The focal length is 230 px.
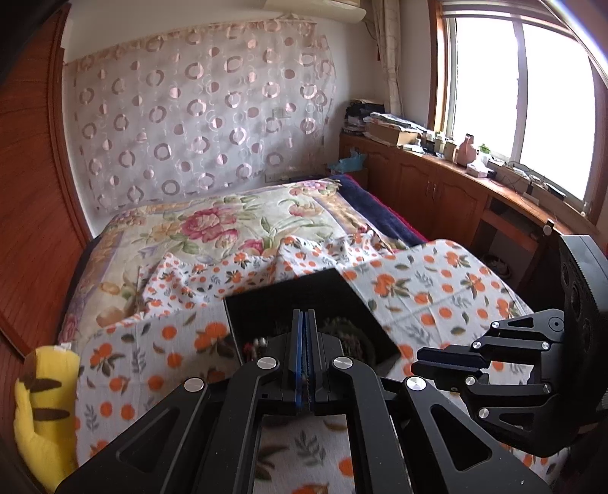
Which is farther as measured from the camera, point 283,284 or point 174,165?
point 174,165

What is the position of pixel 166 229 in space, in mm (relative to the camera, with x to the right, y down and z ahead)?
(-641, -136, 952)

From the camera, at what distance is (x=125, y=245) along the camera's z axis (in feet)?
2.618

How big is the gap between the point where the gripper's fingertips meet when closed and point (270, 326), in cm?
13.3

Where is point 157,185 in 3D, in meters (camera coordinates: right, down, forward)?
(-1.215, -0.610, 1.608)

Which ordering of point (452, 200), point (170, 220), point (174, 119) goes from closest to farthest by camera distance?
point (170, 220)
point (452, 200)
point (174, 119)

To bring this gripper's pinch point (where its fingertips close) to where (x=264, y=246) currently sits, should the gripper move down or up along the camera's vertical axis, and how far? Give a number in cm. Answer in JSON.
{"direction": "up", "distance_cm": 7.9}

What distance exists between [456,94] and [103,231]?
8.537 ft

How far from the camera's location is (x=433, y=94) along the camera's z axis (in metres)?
1.318

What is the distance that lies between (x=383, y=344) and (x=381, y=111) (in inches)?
85.91

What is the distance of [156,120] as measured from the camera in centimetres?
130.9

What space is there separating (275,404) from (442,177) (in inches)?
60.27

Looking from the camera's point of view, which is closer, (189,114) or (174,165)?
(189,114)

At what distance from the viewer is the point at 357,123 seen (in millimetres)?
1832

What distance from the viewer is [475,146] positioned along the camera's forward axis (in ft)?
3.657

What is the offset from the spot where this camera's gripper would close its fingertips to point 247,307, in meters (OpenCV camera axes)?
(-0.058, 0.015, 0.104)

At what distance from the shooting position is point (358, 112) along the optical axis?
1.757m

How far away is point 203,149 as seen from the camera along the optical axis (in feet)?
5.341

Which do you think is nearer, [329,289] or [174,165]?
[329,289]

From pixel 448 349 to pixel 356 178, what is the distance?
6.019 ft

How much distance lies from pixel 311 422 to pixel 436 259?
1.091ft

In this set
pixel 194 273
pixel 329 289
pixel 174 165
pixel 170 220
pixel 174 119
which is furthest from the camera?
pixel 174 165

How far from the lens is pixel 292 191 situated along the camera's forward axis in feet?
4.112

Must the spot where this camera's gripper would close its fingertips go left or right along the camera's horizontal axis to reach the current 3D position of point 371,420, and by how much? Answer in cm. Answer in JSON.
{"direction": "right", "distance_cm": 2.0}

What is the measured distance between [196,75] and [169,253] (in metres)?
1.486

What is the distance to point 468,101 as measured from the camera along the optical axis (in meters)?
1.169

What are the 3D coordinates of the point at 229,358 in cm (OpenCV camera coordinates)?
(-8.0, 10.7, 22.8)
